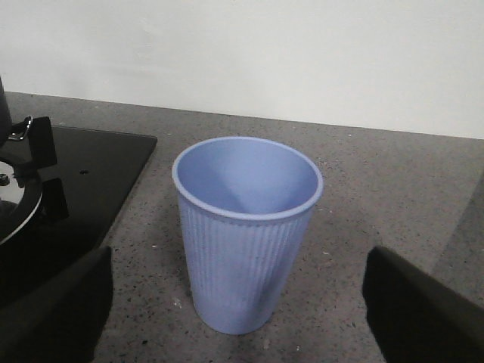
Distance from the jaw tips to the light blue cup near column 249, row 190 along the approach axis (centimeters)? Just the number. 13.5
